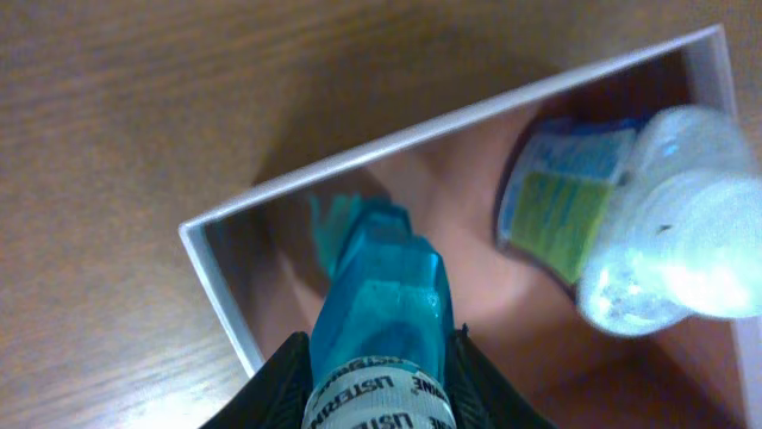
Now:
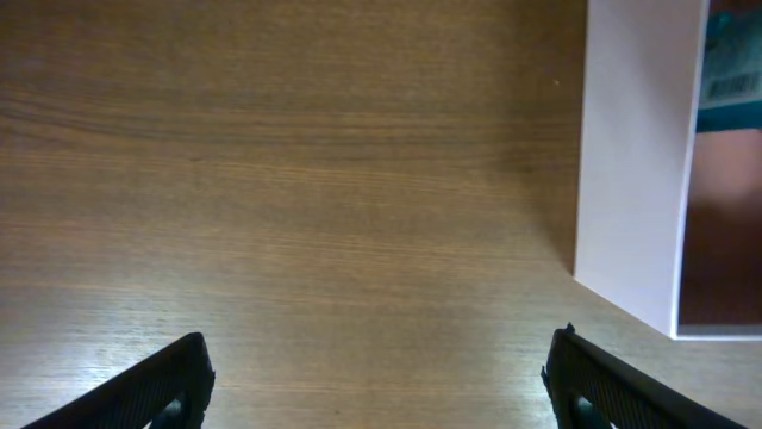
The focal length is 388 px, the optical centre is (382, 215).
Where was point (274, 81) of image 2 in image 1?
out of view
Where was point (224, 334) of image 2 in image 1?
out of view
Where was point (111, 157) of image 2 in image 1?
out of view
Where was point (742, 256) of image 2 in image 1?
[528, 371]
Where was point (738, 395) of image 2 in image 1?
out of view
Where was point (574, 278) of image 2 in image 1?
out of view
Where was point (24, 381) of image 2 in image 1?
out of view
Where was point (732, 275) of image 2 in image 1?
[526, 392]
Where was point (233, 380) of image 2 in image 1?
out of view
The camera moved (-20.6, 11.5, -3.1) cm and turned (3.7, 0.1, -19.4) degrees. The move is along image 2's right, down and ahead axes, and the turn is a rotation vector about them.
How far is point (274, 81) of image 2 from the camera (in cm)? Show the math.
Same point in image 1: out of view, so can't triangulate
Depth by eye ≈ 25.4 cm
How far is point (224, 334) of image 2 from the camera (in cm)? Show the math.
Same point in image 1: out of view, so can't triangulate
Depth by eye ≈ 27.9 cm
